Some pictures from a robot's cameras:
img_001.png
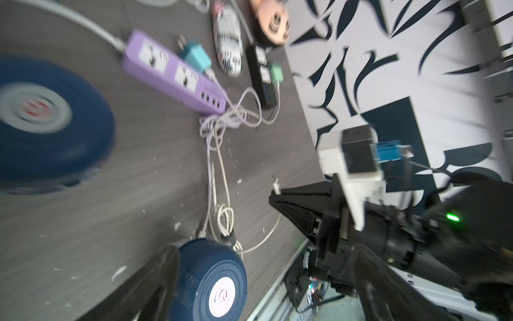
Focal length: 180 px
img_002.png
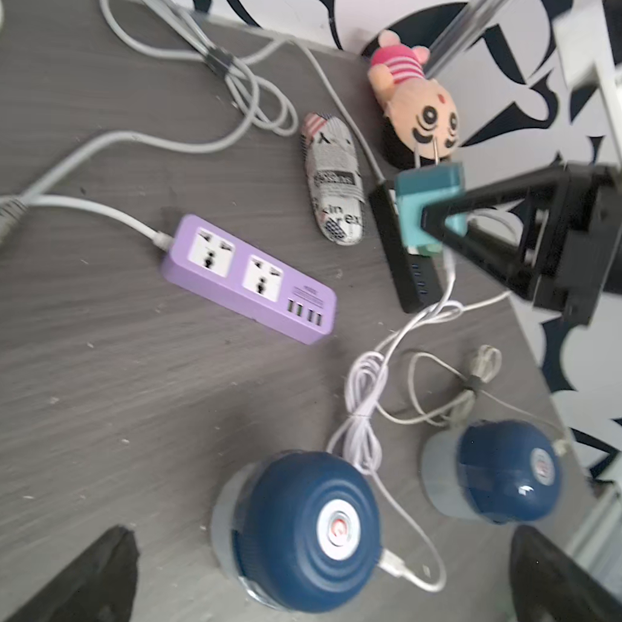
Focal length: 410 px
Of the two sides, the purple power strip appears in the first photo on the left.
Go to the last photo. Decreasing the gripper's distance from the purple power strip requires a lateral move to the left.
